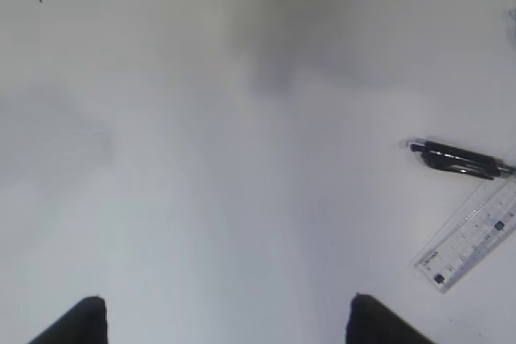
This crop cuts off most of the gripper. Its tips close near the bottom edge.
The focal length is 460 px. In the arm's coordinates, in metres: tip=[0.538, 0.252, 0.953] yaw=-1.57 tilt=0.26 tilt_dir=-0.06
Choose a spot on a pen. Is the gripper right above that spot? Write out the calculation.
Pen: at (455, 159)
Going straight down, the gripper lands at: (218, 227)
Gap right in the image ≈ 0.148 m
Gap up in the image ≈ 0.046 m
Image right, in the arm's axes = (cos(yaw), sin(yaw)) = (cos(-1.57), sin(-1.57)) = (0.001, -1.000)
Image up, in the arm's axes = (-sin(yaw), cos(yaw)) = (1.000, 0.001)
Move = gap right * image right + gap up * image up = 0.148 * (0.001, -1.000) + 0.046 * (1.000, 0.001) = (0.046, -0.148) m
Goal = tip + move = (0.538, 0.252) + (0.046, -0.148) = (0.584, 0.104) m
Length of the move = sqrt(0.046^2 + (-0.148)^2) = 0.155 m
Lined up (within 0.02 m)? 0.155 >= 0.02, so no
